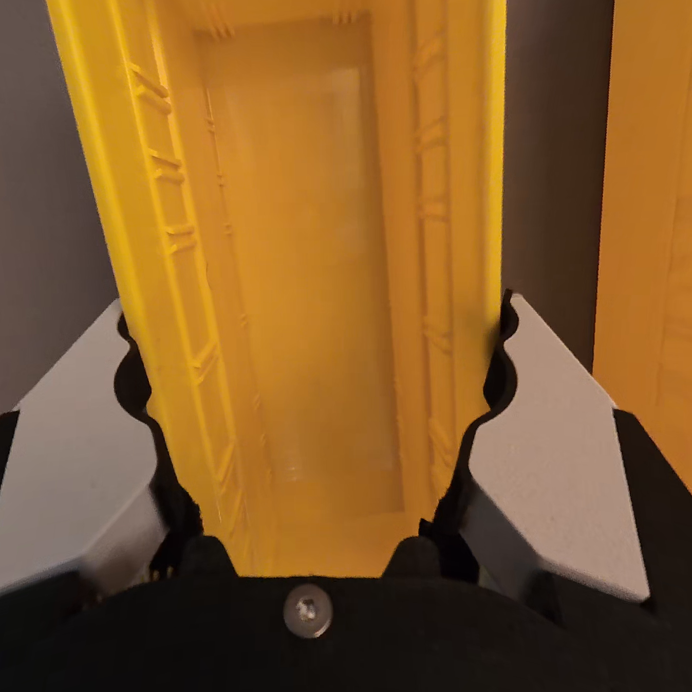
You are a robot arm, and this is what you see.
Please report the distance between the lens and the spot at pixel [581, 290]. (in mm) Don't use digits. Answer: two hundred twenty-eight millimetres
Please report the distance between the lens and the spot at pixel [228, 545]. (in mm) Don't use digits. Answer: one hundred sixty-four millimetres
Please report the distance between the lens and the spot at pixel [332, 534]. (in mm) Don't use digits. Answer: two hundred thirty-three millimetres
